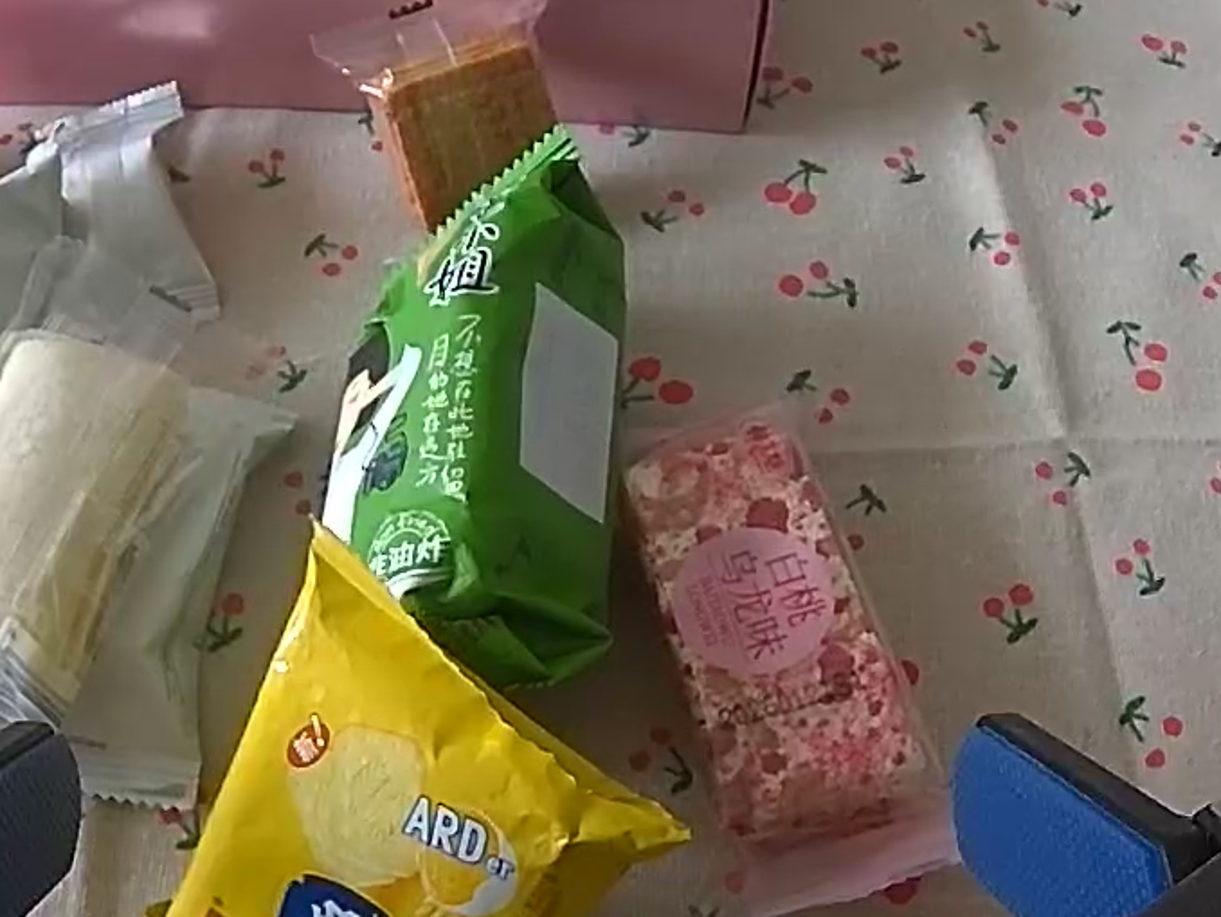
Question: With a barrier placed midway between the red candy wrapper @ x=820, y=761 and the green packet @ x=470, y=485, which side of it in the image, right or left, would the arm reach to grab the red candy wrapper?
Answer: right

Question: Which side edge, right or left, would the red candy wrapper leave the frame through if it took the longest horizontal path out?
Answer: left

